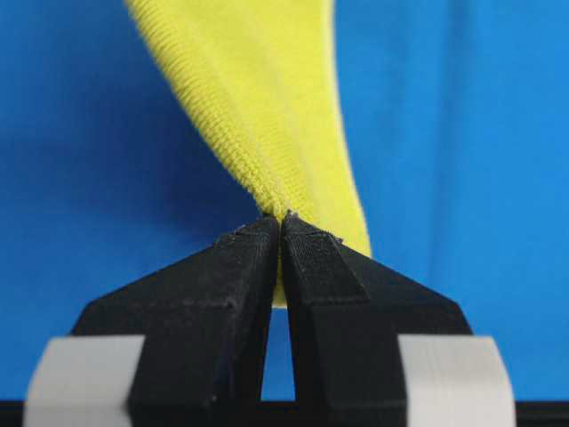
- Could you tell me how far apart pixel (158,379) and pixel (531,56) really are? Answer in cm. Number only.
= 29.3
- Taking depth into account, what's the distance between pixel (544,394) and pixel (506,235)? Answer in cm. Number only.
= 8.0
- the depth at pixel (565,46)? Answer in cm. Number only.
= 29.8
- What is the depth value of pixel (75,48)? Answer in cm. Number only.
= 27.2
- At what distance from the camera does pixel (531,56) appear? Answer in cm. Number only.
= 29.6
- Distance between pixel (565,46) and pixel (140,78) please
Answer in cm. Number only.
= 22.2
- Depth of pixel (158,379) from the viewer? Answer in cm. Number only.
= 6.4
